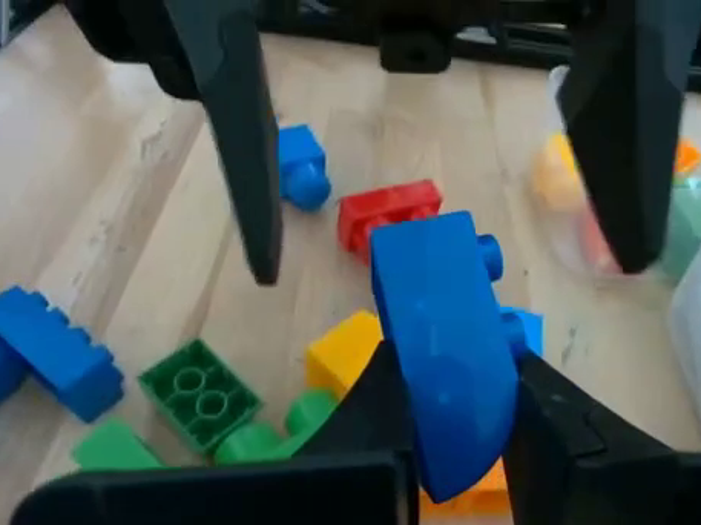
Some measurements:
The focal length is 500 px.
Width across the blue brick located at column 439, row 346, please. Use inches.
Approximately 0.8 inches
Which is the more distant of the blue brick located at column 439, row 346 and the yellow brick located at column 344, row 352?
The yellow brick
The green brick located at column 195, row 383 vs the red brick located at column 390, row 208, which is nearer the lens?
The green brick
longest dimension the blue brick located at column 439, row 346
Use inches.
Approximately 1.9 inches
